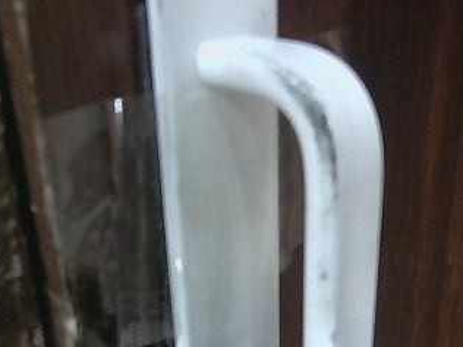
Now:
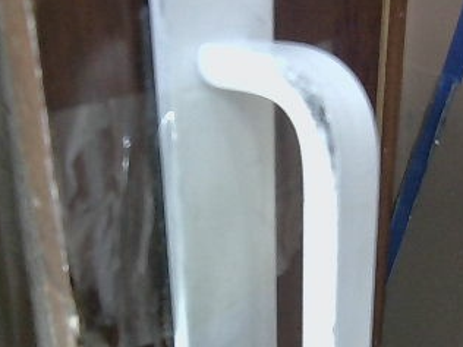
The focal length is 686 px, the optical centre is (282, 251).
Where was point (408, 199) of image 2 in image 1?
out of view
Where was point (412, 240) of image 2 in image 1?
out of view
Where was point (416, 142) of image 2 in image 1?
out of view
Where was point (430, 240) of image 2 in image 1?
out of view
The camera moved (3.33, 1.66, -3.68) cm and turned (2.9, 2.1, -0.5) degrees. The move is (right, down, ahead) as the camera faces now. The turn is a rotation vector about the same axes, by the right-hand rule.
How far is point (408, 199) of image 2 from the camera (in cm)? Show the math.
Same point in image 1: out of view, so can't triangulate
Depth ≈ 29.8 cm
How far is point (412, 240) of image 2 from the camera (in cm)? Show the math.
Same point in image 1: out of view, so can't triangulate
Depth ≈ 30.2 cm
